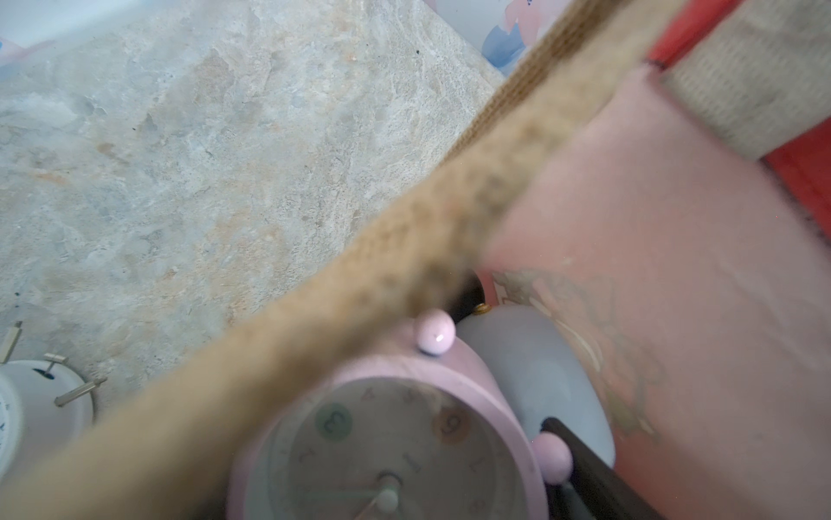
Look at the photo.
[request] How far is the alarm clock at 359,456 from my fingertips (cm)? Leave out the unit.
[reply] 2.3
